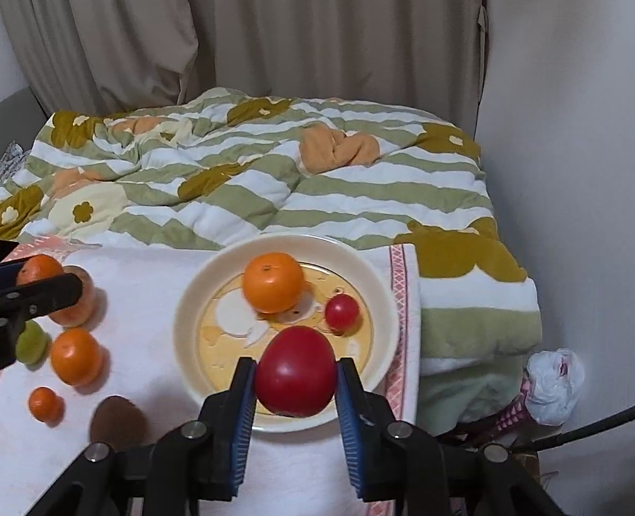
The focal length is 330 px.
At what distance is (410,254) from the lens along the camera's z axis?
37.0cm

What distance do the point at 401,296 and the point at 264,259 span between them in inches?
5.52

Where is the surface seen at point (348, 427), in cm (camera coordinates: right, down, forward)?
(1.0, 4.9, 8.4)

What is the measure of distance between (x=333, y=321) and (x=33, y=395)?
0.32 m

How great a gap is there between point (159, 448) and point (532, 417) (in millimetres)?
765

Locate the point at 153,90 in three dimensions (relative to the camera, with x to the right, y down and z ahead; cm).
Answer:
(-71.1, -77.4, 118.4)

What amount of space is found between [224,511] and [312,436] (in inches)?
3.74

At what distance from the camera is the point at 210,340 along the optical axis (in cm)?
28.4

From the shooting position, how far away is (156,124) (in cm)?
101.2

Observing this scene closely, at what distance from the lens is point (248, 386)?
9.8 centimetres

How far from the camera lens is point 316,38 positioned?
3.570 feet

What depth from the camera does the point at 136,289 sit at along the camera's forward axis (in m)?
0.34

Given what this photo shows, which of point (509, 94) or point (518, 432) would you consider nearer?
point (518, 432)

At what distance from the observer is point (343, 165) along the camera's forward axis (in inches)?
32.76

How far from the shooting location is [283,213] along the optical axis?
0.72m

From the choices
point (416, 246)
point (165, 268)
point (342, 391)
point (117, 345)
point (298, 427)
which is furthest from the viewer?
point (416, 246)

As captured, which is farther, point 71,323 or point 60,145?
point 60,145

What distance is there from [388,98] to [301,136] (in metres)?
0.65

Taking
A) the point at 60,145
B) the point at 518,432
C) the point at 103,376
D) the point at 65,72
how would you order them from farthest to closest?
the point at 65,72
the point at 60,145
the point at 518,432
the point at 103,376

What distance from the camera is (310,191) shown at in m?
0.77

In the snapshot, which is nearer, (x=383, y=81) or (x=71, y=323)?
(x=71, y=323)

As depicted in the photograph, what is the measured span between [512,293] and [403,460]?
44.9cm

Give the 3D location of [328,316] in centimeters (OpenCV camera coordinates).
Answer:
(1.0, 5.1, 28.3)
